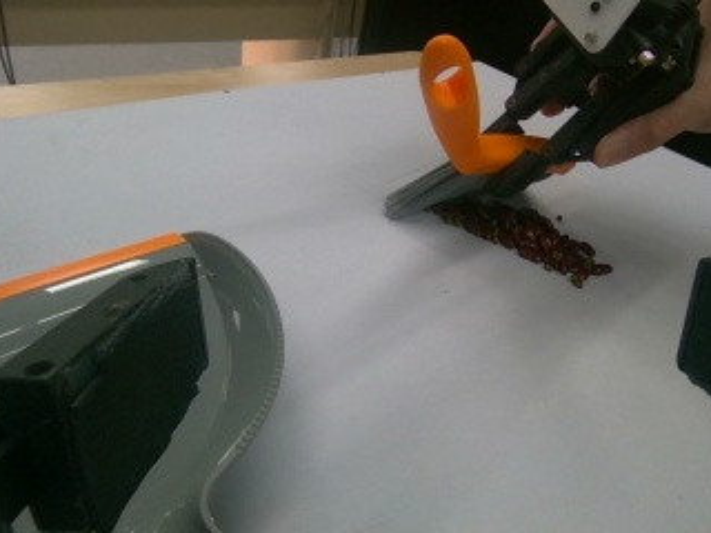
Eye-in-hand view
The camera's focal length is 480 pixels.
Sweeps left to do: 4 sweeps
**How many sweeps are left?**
There are 4 sweeps left.

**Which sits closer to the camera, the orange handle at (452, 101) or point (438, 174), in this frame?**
The orange handle at (452, 101).

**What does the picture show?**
A hand-held gripper uses a small brush to sweep a pile of dark red beans on a white table, with a dustpan nearby.

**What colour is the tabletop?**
The tabletop is white.

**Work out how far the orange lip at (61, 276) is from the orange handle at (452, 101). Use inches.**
~8.0 inches.

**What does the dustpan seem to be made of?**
Plastic

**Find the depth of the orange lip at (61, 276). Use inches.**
~9.0 inches.

